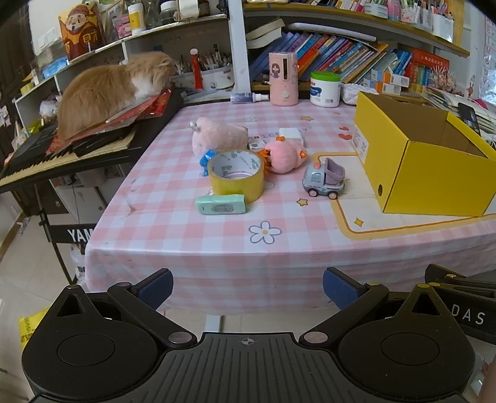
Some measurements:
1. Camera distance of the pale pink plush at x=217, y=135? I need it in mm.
363 mm.
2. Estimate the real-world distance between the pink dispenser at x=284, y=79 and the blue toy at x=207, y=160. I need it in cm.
38.9 cm.
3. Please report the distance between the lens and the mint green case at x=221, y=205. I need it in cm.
30.0 cm.
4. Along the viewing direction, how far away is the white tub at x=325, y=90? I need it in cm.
56.4 cm.
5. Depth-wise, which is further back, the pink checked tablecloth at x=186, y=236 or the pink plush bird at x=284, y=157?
The pink plush bird.
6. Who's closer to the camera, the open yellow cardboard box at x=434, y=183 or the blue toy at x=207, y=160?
The open yellow cardboard box.
